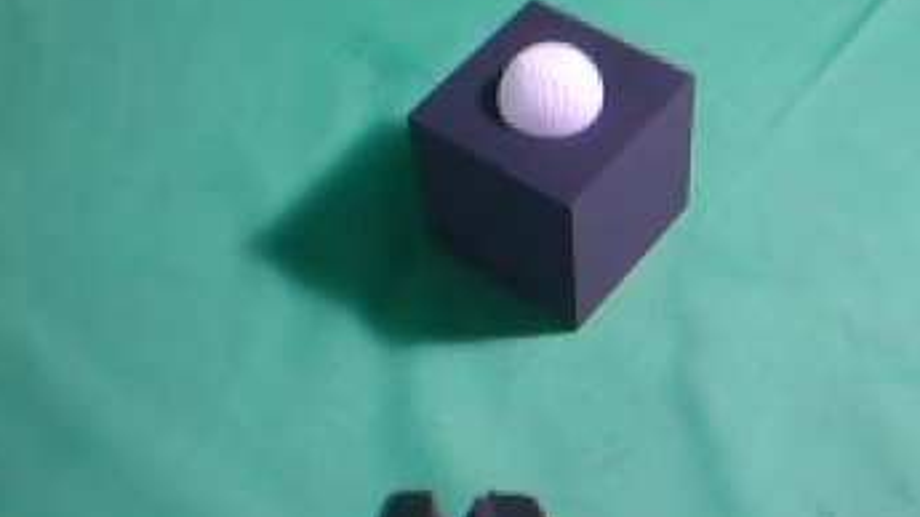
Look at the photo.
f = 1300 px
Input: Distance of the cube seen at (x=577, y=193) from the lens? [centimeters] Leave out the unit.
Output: 47
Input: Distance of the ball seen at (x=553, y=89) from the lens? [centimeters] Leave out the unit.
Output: 49
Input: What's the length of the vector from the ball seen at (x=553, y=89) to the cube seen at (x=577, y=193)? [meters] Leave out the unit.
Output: 0.04
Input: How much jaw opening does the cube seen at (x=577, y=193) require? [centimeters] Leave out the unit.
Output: 11
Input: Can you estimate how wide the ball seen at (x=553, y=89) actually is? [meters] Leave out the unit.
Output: 0.04
